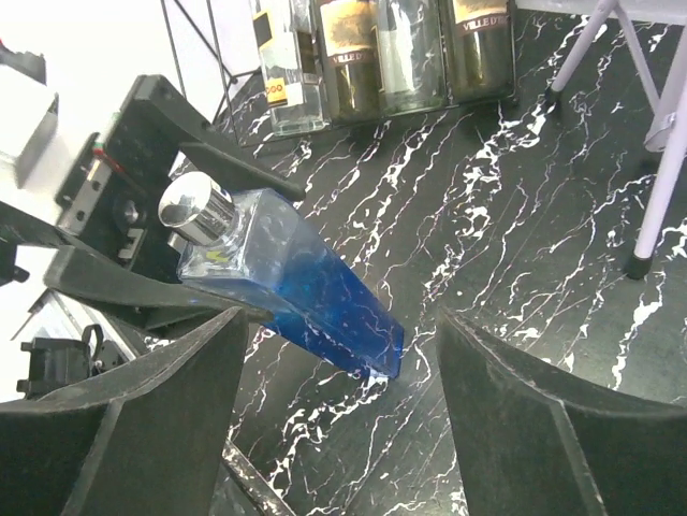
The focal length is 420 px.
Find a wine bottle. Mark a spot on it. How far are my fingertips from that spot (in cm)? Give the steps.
Where the fingertips would meet: pixel (339, 318), depth ≈ 14.9 cm
Wine bottle: pixel (478, 26), depth ≈ 47.4 cm
Ahead = object depth - fingertip depth = 47.4 - 14.9 = 32.5 cm
Right of the fingertips ≈ 15.4 cm
Down from the fingertips ≈ -28.8 cm
Distance = sqrt(ahead^2 + right^2 + down^2) = sqrt(32.5^2 + 15.4^2 + (-28.8)^2) = 46.1 cm
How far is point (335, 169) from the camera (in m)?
0.606
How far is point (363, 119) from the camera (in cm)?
57.7
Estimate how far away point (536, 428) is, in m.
0.073
